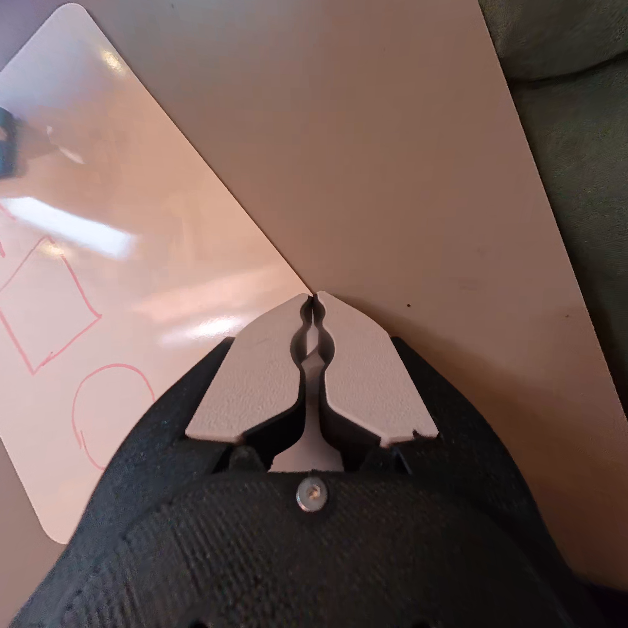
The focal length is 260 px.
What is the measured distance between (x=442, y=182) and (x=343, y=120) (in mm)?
68

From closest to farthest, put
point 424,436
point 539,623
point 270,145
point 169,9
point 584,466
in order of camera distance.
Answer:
point 539,623 → point 424,436 → point 584,466 → point 270,145 → point 169,9

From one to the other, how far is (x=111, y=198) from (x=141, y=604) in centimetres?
21.9

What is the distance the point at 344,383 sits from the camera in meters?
0.078

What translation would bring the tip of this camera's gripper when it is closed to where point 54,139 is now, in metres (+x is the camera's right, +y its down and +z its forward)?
(-0.190, -0.119, 0.049)

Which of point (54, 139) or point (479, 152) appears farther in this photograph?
point (54, 139)

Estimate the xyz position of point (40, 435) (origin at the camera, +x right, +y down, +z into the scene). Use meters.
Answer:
(-0.185, 0.082, 0.178)

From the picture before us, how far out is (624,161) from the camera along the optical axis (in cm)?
10.8

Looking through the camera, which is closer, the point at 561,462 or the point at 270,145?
the point at 561,462

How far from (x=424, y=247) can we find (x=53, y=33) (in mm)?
318

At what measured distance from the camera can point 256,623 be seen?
3.6cm

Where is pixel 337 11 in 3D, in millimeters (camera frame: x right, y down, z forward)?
(14, -182, 159)

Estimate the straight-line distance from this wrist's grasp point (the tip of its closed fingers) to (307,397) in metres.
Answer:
0.056

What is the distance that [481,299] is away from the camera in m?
0.134

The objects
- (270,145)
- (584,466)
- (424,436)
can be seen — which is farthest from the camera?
(270,145)

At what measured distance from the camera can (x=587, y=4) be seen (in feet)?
0.350

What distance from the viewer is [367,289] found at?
5.71 inches

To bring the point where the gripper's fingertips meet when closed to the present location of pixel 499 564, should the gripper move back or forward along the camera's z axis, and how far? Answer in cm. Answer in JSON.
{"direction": "back", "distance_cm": 10.3}

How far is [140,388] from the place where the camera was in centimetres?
16.7

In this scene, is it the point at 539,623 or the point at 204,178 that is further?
the point at 204,178

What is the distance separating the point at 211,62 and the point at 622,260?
0.827 ft

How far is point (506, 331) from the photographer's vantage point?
131 mm

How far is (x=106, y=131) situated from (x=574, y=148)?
278 mm

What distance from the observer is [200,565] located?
4.1 centimetres

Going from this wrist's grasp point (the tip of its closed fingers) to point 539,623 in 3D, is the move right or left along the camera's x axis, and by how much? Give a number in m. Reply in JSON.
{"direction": "right", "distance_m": 0.032}

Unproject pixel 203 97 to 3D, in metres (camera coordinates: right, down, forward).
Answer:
(-0.072, -0.141, 0.172)

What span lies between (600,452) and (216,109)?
279 mm
